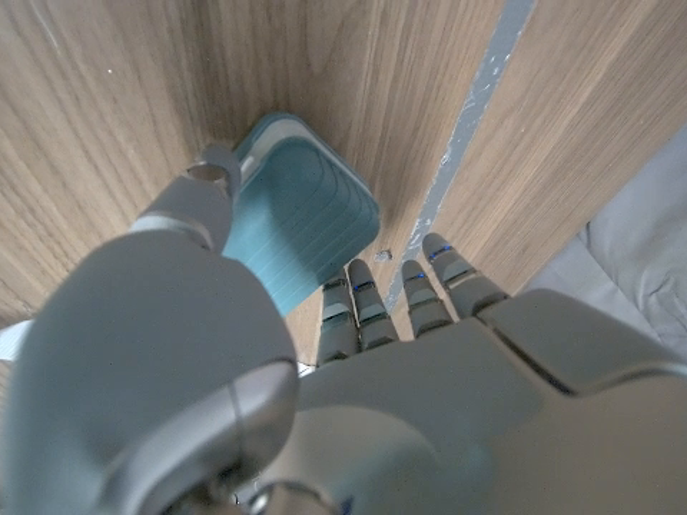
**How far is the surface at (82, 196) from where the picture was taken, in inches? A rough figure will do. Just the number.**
6

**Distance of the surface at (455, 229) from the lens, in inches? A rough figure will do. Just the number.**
11

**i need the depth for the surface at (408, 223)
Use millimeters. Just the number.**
257

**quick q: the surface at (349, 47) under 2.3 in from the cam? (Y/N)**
N.

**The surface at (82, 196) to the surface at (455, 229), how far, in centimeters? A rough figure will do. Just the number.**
27

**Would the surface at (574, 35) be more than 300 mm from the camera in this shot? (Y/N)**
N.

